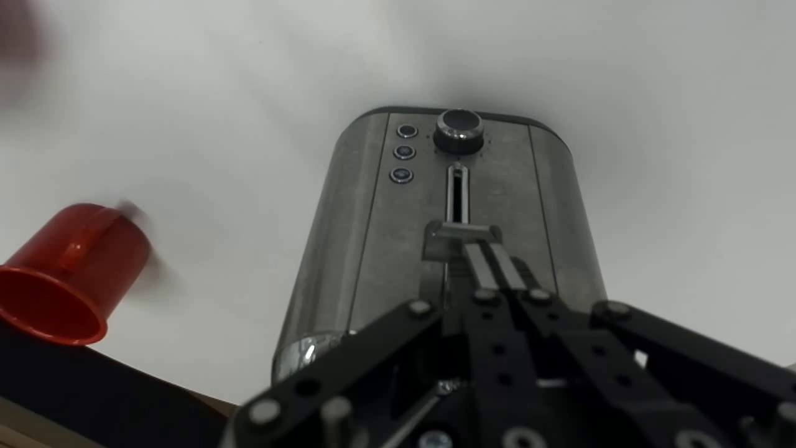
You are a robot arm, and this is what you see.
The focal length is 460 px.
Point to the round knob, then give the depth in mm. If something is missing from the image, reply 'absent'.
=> [459, 132], 234 mm
